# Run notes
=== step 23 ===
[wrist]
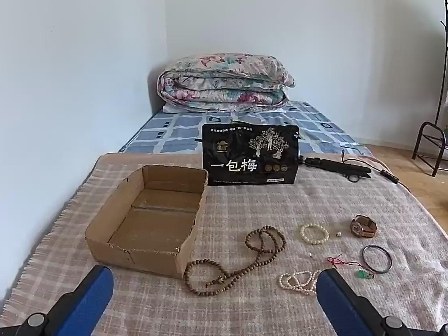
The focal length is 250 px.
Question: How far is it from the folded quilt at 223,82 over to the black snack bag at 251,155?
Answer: ~31.9 in

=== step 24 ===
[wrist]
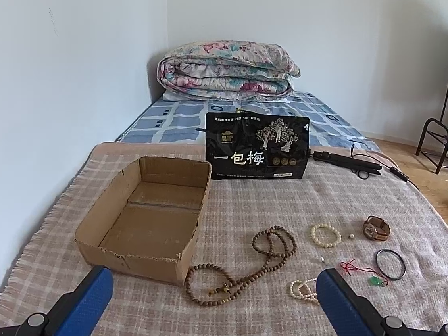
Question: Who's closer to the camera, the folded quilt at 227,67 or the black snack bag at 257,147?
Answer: the black snack bag

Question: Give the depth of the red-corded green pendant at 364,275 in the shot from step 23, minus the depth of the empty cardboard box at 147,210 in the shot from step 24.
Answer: -4.0 in

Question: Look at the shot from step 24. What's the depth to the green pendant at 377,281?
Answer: ~12.4 in

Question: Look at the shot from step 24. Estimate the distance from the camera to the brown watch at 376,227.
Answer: ~16.4 in

